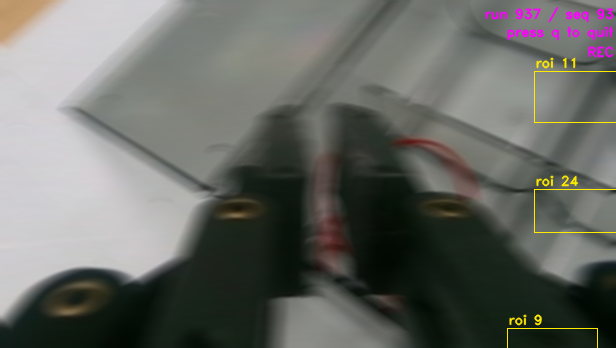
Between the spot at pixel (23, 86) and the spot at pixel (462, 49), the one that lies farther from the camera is the spot at pixel (23, 86).
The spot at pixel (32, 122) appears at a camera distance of 20.1 cm.
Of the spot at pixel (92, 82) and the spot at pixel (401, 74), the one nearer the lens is the spot at pixel (401, 74).
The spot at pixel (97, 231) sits 16.5 cm from the camera.
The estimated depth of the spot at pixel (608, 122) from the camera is 14.7 cm.
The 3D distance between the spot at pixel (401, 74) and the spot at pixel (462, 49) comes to 3.0 cm.
